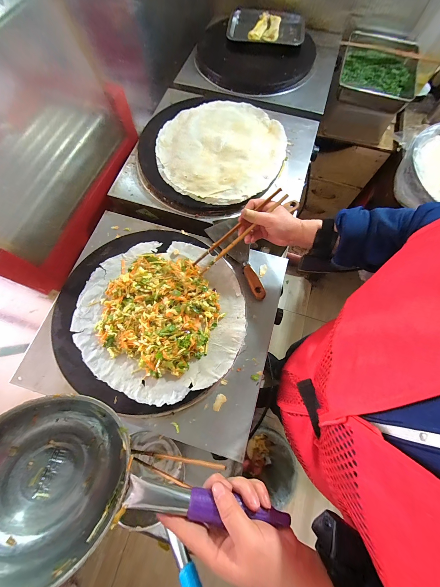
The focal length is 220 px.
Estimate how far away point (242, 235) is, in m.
0.435
